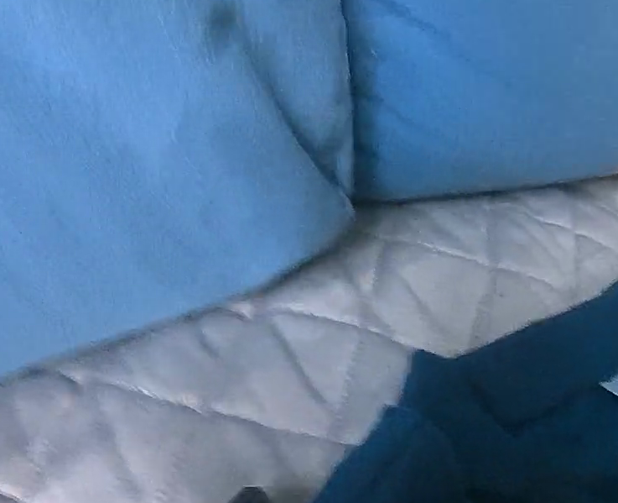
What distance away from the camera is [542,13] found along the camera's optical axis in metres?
0.21

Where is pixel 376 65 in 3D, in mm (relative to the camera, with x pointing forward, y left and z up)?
(205, -22, 64)

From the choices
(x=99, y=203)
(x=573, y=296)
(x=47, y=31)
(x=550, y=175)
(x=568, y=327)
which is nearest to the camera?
(x=47, y=31)

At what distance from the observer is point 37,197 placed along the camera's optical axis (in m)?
0.13

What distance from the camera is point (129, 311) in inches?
6.74

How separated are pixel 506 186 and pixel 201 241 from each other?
0.481 feet

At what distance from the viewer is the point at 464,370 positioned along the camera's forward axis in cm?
18.2

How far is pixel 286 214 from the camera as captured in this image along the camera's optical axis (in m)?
0.18

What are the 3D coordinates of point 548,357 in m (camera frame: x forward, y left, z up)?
(0.186, -0.077, -0.032)

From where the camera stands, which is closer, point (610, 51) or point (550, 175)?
point (610, 51)

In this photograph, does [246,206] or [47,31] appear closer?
[47,31]

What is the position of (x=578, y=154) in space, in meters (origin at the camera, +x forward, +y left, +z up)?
(0.266, -0.122, 0.049)

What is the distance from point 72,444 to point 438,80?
0.554 ft

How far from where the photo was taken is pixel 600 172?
11.13 inches

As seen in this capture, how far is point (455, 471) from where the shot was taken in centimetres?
14.7

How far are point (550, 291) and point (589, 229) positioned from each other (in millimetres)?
56

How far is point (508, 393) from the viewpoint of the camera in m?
0.18

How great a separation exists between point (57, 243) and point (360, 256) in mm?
108

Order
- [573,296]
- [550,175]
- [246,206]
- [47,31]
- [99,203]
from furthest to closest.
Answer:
1. [550,175]
2. [573,296]
3. [246,206]
4. [99,203]
5. [47,31]

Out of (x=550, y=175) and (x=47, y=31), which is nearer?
(x=47, y=31)

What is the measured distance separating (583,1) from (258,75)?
0.479 ft

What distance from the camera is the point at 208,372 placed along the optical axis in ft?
0.59

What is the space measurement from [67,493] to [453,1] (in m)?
0.19
